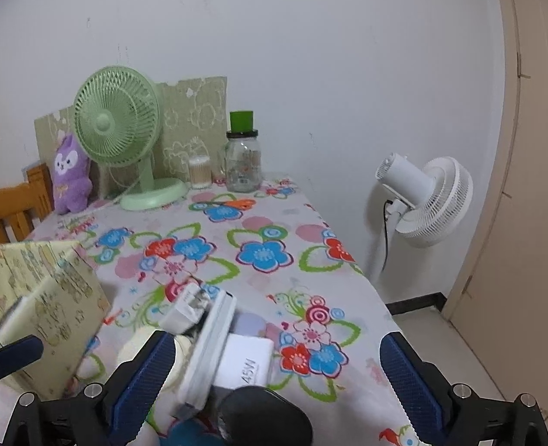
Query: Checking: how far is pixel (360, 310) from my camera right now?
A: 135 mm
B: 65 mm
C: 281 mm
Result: C
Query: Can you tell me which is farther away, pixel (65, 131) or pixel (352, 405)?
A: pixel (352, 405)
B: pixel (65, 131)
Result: B
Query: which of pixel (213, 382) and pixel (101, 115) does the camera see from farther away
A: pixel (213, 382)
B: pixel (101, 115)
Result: B
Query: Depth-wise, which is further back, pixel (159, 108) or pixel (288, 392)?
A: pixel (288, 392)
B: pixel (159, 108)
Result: B
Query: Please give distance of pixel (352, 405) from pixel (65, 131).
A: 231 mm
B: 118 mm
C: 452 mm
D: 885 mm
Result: D
